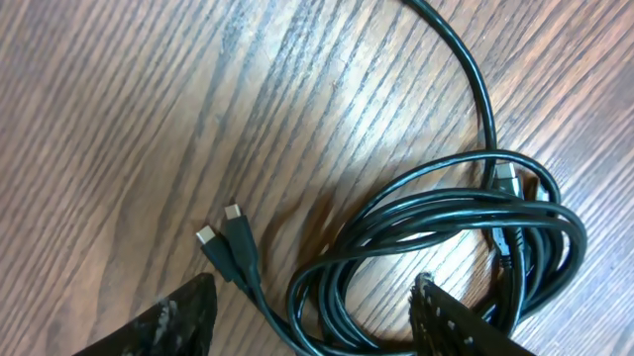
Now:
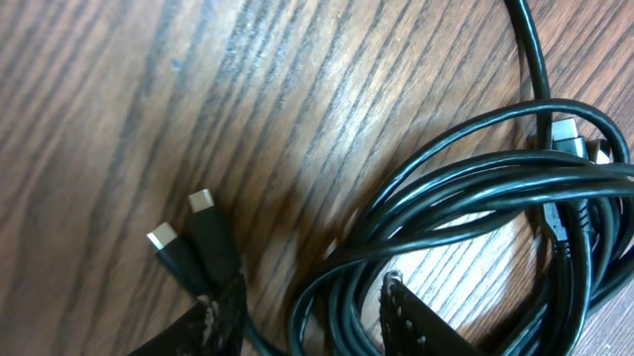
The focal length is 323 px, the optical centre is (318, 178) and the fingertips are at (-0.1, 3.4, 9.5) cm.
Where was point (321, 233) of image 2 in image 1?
[318, 237]
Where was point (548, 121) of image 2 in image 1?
[492, 164]
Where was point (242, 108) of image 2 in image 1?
[263, 148]
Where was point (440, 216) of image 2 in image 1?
[397, 233]
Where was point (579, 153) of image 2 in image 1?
[514, 190]
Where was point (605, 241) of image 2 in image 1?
[538, 259]
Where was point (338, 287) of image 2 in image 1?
[325, 278]
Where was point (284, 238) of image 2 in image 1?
[291, 240]
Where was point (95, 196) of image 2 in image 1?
[162, 204]
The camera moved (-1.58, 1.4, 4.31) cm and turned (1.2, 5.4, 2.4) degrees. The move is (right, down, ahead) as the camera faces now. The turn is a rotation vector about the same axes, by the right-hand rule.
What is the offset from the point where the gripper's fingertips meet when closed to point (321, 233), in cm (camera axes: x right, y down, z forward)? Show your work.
Match in image 1: (318, 237)
Lens distortion: small
With the camera's turn undone = (318, 237) rotated by (-1.2, -5.4, -2.4) degrees = (290, 245)
Shift in x = 290 - 321 = -31 px
Pixels from centre = 290 - 318 = -28 px
Depth = (focal length · move right - pixels from centre · move ahead) / shift = (323 · (-1.58) - (-28) · 4.31) / (-31) = (-510.34 - (-120.68)) / (-31) = -389.66 / (-31) = 12.6 cm
Right of the camera = (x - centre x) · depth / focal length = (321 - 318) · 12.6 / 323 = 0.1 cm
Down from the camera = (y - centre y) · depth / focal length = (233 - 178) · 12.6 / 323 = 2.1 cm
Offset = (right, down, depth) - fingertips = (0.1, 2.1, 12.6) - (-0.1, 3.4, 9.5) = (0.2, -1.3, 3.1) cm
Between the fingers? no
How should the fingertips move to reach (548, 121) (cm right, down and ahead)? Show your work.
Match in image 1: (492, 164)
Lens distortion: small
With the camera's turn undone = (492, 164) rotated by (-1.2, -5.4, -2.4) degrees = (454, 165)
Shift in x = 454 - 548 = -94 px
Pixels from centre = 454 - 318 = 136 px
Depth = (focal length · move right - pixels from centre · move ahead) / shift = (323 · (-1.58) - 136 · 4.31) / (-94) = (-510.34 - 586.16) / (-94) = -1096.5 / (-94) = 11.7 cm
Right of the camera ≈ 8.5 cm
Down from the camera ≈ -2.1 cm
Offset = (right, down, depth) - fingertips = (8.5, -2.1, 11.7) - (-0.1, 3.4, 9.5) = (8.6, -5.5, 2.2) cm
Between the fingers? no
